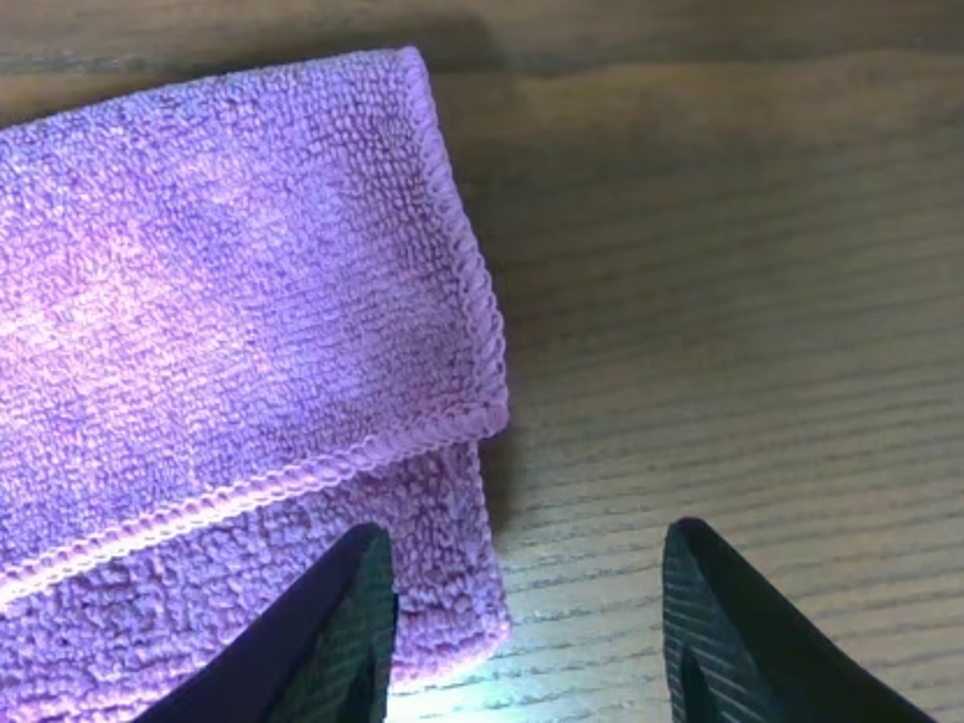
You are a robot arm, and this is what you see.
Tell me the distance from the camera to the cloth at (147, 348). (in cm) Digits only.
12.4
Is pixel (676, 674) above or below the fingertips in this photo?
below
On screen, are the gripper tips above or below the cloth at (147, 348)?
below
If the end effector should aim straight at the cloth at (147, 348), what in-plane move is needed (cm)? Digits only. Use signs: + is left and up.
6.2, 1.3
